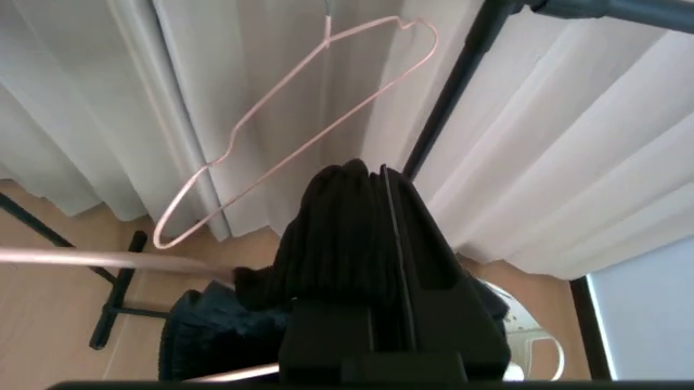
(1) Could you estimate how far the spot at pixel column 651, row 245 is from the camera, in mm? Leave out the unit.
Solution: 1047
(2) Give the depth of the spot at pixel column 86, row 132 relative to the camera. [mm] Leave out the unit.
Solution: 807
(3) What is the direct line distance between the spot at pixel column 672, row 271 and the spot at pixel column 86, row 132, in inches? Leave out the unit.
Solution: 65.1
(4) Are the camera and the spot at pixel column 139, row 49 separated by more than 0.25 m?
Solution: yes
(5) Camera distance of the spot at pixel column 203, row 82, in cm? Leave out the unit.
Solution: 65.8
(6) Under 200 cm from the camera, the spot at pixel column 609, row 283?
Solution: yes
